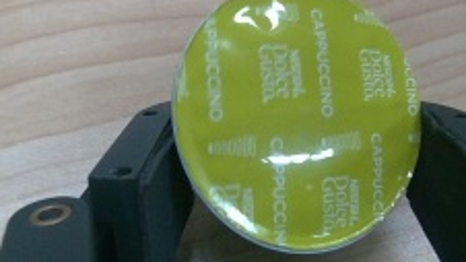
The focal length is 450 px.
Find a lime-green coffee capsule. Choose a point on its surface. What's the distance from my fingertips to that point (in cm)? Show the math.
Where the fingertips would meet: pixel (312, 150), depth ≈ 11.2 cm
Lime-green coffee capsule: pixel (297, 104), depth ≈ 7.9 cm
Ahead = object depth − fingertip depth = 7.9 − 11.2 = -3.3 cm
Right of the fingertips ≈ -0.5 cm
Down from the fingertips ≈ -0.9 cm
Straight-line distance = √(ahead² + right² + down²) = √((-3.3)² + (-0.5)² + (-0.9)²) = 3.5 cm
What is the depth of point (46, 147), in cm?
11.4
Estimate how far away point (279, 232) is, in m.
0.077
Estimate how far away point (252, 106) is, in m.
0.077
